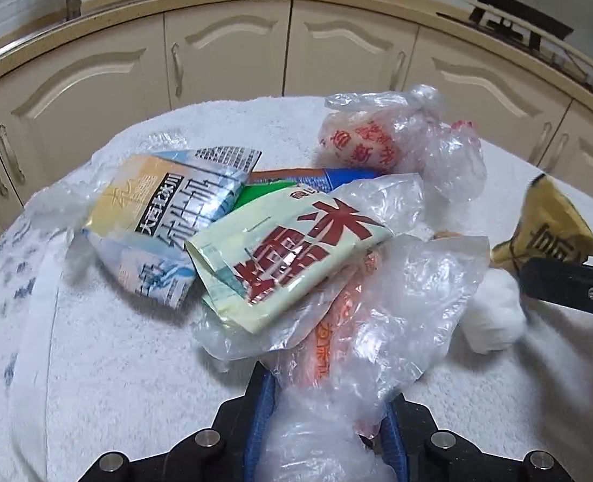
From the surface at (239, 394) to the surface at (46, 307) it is 0.116 m.
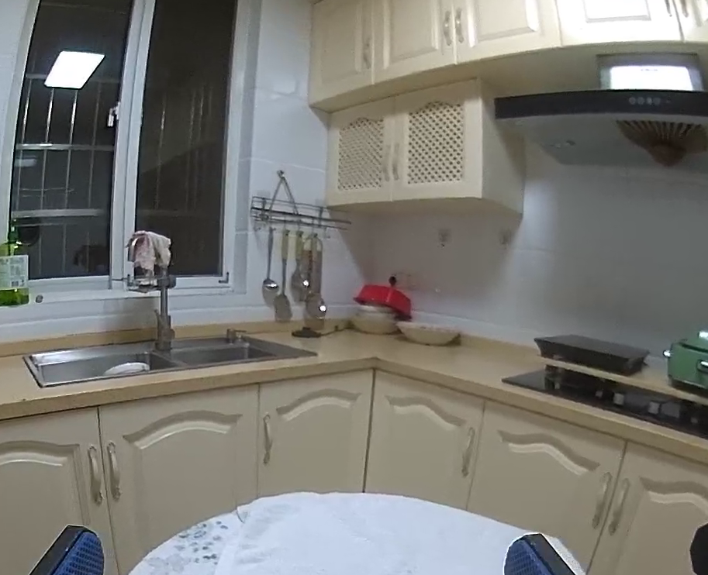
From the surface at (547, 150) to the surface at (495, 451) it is 1.018 m.
